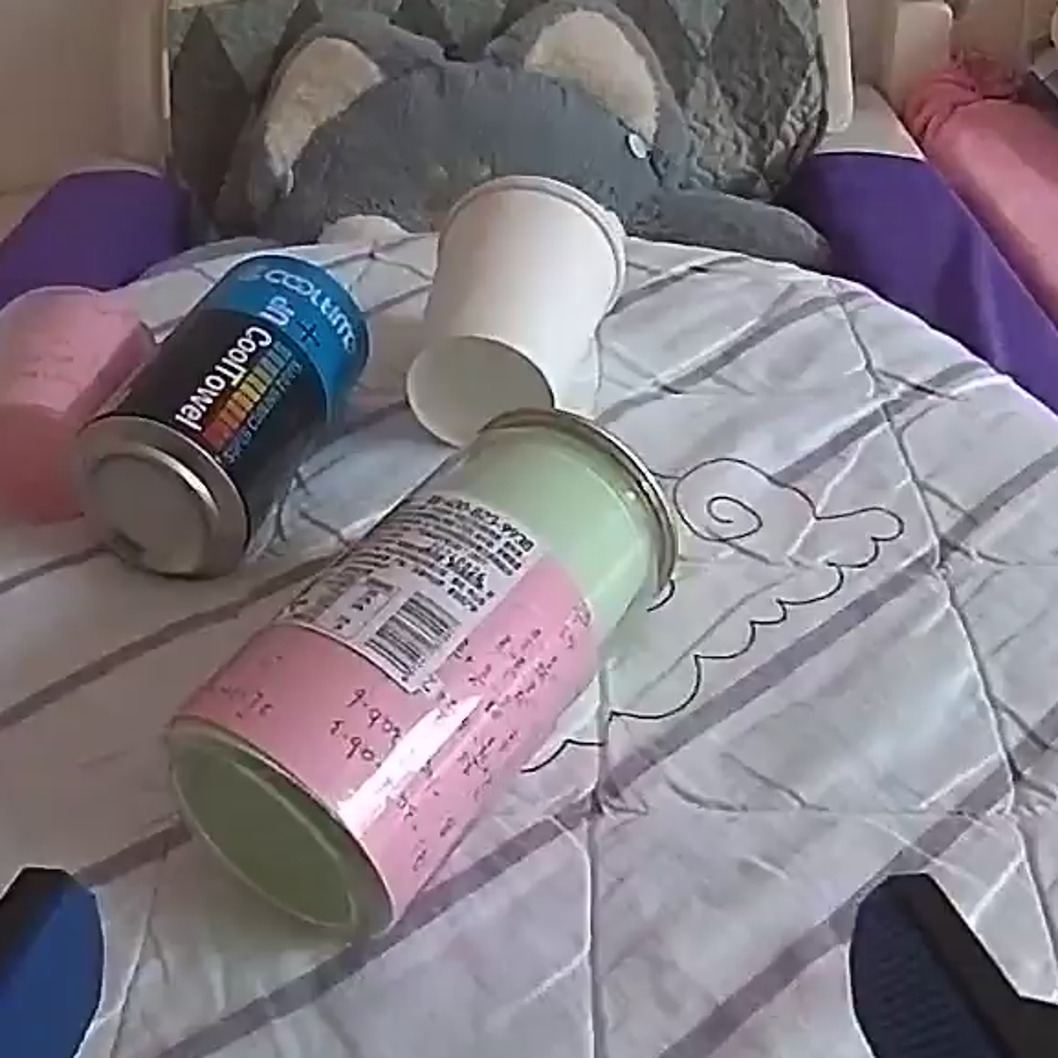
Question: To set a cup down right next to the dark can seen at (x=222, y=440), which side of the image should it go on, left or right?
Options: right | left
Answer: left

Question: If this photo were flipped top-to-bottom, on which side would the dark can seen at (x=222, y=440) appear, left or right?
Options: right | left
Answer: left

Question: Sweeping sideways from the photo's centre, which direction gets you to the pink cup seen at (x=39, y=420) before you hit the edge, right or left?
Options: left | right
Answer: left

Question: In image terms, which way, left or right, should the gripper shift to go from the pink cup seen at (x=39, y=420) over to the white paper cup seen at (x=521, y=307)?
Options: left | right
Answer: right

